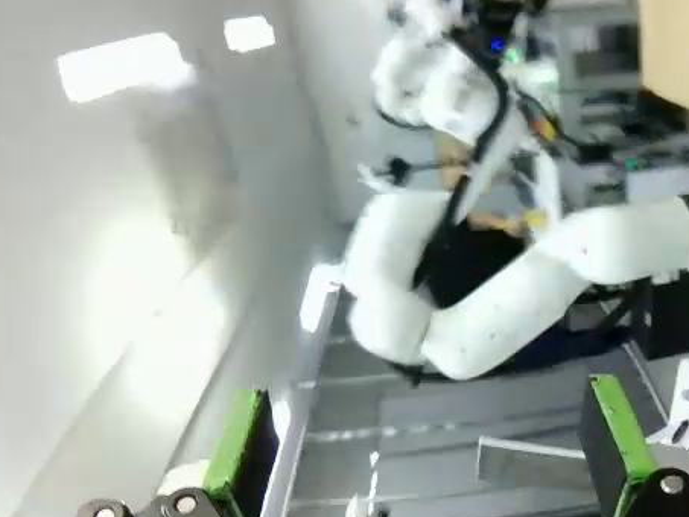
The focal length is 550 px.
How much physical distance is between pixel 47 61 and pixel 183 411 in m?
1.614

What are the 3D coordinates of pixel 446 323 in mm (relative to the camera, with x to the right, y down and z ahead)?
(149, 95, 801)

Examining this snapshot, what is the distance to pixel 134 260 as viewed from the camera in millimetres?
2271

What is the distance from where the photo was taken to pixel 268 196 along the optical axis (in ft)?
13.393

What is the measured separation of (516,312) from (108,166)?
1930 mm

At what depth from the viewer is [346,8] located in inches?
217.02

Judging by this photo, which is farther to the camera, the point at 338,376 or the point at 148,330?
the point at 338,376

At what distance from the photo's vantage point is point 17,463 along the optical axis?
141.3cm

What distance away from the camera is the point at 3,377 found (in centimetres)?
144.5

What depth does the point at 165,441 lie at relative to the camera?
2249 millimetres

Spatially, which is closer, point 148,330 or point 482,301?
point 482,301

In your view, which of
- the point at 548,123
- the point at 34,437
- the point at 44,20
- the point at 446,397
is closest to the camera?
the point at 34,437

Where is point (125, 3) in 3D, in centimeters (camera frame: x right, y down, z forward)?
(-108.5, -122.2, 235.8)

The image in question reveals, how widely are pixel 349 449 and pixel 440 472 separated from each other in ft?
2.069

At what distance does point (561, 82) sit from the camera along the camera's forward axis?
197.9cm

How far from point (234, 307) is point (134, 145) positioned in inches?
46.34

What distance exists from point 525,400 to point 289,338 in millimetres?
1739

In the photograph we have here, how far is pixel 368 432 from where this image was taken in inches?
141.74

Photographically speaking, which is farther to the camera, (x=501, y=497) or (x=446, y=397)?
(x=446, y=397)

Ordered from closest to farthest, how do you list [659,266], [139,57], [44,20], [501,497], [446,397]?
[659,266] < [44,20] < [139,57] < [501,497] < [446,397]

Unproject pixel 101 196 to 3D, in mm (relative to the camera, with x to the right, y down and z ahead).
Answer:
(-985, -244, 2086)

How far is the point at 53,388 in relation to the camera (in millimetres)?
1663

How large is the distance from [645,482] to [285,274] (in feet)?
13.370
